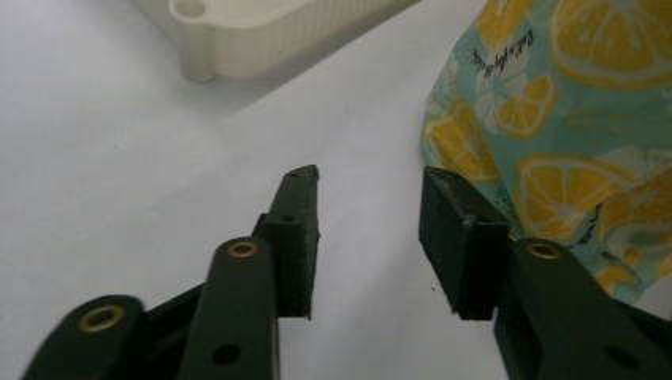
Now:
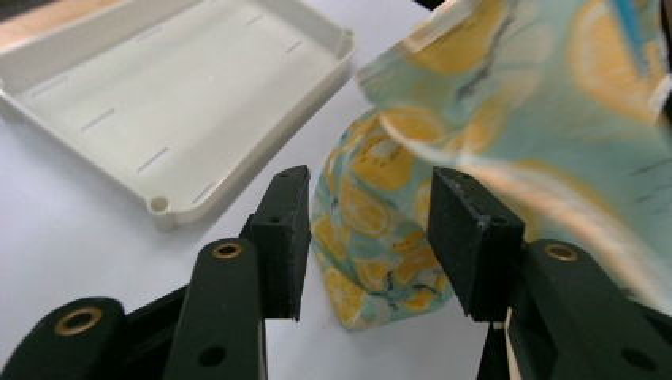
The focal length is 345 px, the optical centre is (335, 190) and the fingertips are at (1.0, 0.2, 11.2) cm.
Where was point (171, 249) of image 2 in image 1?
[205, 111]
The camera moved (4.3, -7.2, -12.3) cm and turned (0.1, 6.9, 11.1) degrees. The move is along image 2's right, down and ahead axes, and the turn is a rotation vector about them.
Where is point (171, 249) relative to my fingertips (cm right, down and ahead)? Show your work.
Same point in image 1: (205, 111)
Lens distortion: small
Corrected for the turn = (205, 111) rotated by (-0.1, -6.9, -11.1) degrees = (142, 139)
Shift in y = 139 − 249 = -110 px
Pixels from centre = 139 − 190 = -51 px
Depth = (focal length × move down − pixels from centre × move ahead) ÷ shift = (345 × (-7.2) − (-51) × (-12.3)) ÷ (-110) = (-2484 − 627.3) ÷ (-110) = -3111.3 ÷ (-110) = 28.3 cm
Right of the camera = (x − centre x) × depth ÷ focal length = (171 − 335) × 28.3 ÷ 345 = -13.5 cm
Down from the camera = (y − centre y) × depth ÷ focal length = (249 − 190) × 28.3 ÷ 345 = 4.8 cm
Offset = (right, down, depth) − fingertips = (-13.5, 4.8, 28.3) − (1.0, 0.2, 11.2) = (-14.5, 4.6, 17.1) cm
If I closed now, would that point be between the fingertips? no
